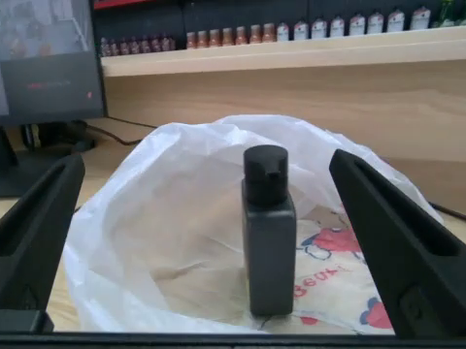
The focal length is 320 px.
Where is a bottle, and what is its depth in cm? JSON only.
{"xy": [269, 237], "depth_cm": 22.9}
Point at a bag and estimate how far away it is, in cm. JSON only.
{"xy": [158, 233], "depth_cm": 31.1}
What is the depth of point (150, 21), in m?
2.108
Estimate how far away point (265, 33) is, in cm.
176.0
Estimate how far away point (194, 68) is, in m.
0.446
